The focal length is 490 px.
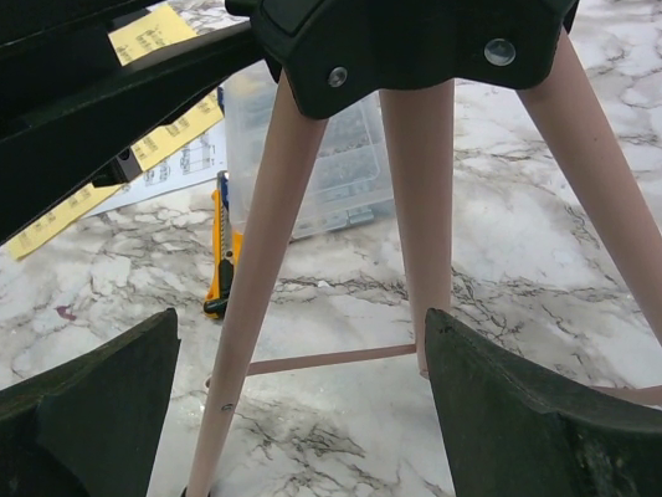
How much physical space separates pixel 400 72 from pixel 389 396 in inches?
10.16

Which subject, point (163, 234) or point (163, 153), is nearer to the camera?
point (163, 234)

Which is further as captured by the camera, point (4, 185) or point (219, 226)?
point (219, 226)

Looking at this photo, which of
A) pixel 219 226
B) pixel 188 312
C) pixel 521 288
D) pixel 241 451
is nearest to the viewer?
pixel 241 451

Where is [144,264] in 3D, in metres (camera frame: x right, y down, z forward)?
(-0.166, 0.014, 0.430)

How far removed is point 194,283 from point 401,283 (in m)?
0.173

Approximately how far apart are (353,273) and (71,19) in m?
0.300

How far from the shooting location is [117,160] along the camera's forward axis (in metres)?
0.163

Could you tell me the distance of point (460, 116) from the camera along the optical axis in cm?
44.6

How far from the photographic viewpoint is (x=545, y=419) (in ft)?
0.230

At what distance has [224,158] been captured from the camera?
47.8 centimetres

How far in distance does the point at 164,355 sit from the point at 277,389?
0.223 metres

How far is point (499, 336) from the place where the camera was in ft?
1.100

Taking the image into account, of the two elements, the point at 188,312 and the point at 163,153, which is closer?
the point at 188,312

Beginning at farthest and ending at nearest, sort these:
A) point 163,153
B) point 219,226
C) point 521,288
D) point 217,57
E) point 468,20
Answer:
point 163,153 > point 219,226 > point 521,288 > point 217,57 > point 468,20

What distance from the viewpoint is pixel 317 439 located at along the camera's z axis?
12.71 inches

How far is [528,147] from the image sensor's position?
1.354 ft

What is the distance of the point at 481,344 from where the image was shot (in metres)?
0.112

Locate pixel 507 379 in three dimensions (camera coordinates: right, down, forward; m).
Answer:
(0.033, 0.024, 0.090)

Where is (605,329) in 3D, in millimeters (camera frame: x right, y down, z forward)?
(182, 54, 324)

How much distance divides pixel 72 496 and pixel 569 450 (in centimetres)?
8.2

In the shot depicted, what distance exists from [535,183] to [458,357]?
0.321 metres

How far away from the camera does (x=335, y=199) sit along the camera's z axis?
15.15 inches
